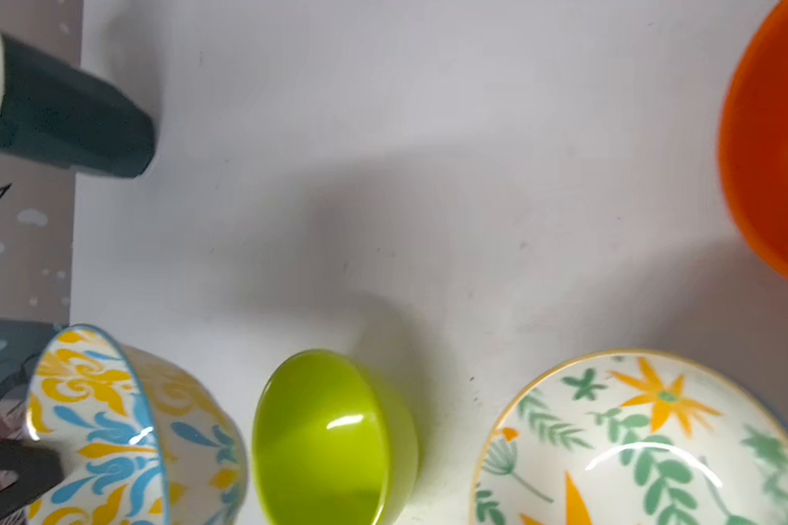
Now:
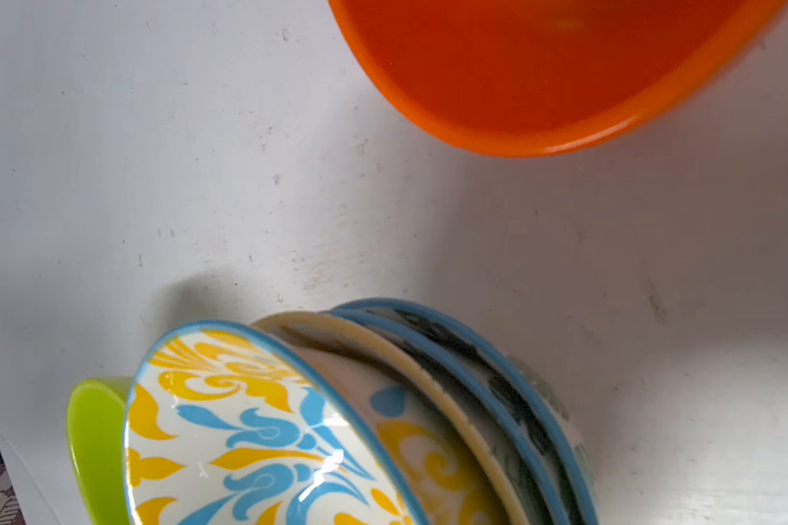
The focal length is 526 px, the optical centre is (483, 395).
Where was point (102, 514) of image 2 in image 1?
[273, 465]
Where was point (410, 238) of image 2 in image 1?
[638, 319]
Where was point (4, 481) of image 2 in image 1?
hidden
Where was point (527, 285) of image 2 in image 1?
[734, 376]
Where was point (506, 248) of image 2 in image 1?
[724, 347]
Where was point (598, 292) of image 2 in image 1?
out of view
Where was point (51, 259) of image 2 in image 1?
[235, 239]
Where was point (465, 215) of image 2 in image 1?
[694, 315]
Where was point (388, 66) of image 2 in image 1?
[747, 220]
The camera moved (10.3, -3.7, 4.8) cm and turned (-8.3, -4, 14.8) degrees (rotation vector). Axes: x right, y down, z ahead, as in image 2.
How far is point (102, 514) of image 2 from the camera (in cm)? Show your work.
Match in image 1: (273, 465)
Lens distortion: small, but non-square pixels can throw off triangulation
Estimated depth ≈ 26.9 cm
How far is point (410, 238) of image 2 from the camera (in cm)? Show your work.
Match in image 1: (638, 319)
Lens distortion: small, but non-square pixels can throw off triangulation
Estimated depth ≈ 19.1 cm
